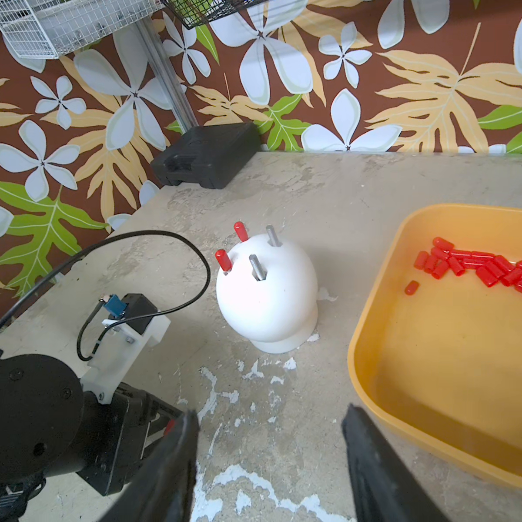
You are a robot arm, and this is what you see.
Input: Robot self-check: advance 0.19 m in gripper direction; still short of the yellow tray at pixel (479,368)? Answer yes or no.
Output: No
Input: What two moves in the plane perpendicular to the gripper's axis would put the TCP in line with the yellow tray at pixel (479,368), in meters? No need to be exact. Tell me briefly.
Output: The gripper should go 0.20 m right and 0.12 m down.
